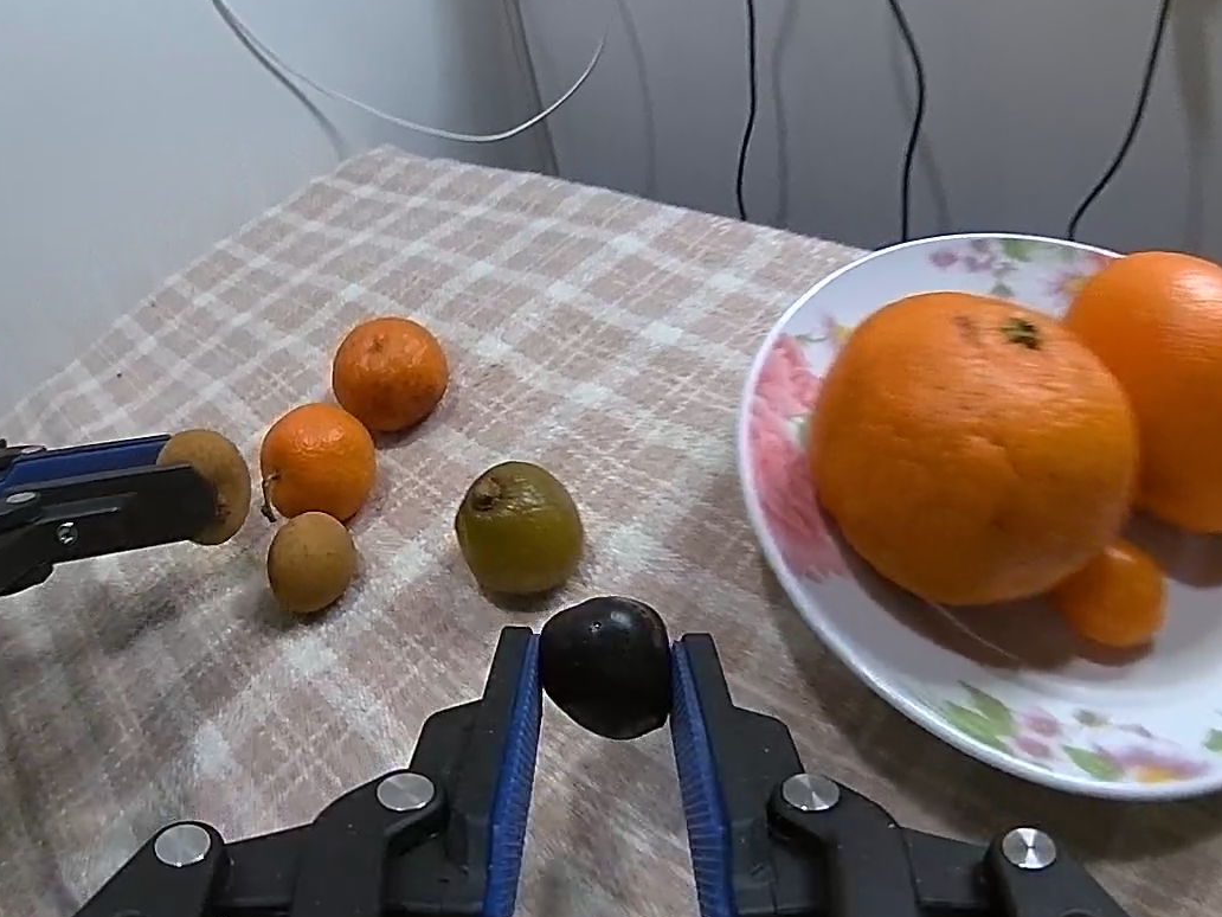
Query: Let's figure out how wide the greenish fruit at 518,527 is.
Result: Around 3.1 centimeters across.
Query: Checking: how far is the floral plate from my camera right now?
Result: The depth is 9.9 centimeters.
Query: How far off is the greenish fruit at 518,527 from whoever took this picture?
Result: I'd estimate 17.1 centimeters.
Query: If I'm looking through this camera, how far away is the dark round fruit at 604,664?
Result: About 11.2 centimeters.
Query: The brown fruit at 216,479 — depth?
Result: Somewhere near 16.4 centimeters.
